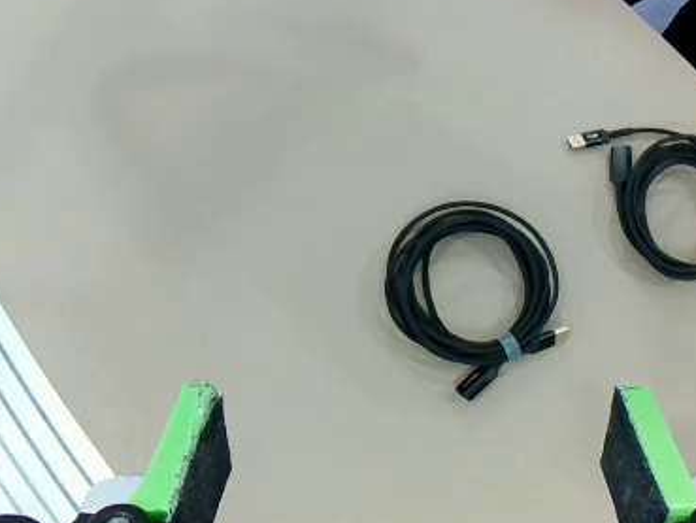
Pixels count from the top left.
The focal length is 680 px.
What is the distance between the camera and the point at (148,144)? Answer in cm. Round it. 55 centimeters
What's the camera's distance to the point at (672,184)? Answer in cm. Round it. 53 centimeters
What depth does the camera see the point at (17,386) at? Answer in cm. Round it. 65 centimeters
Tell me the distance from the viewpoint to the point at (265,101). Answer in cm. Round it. 55 centimeters
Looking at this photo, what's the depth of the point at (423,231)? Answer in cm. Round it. 51 centimeters
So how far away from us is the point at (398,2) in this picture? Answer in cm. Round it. 57 centimeters
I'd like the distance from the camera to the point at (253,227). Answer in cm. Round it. 53 centimeters
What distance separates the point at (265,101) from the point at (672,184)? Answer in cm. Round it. 35 centimeters
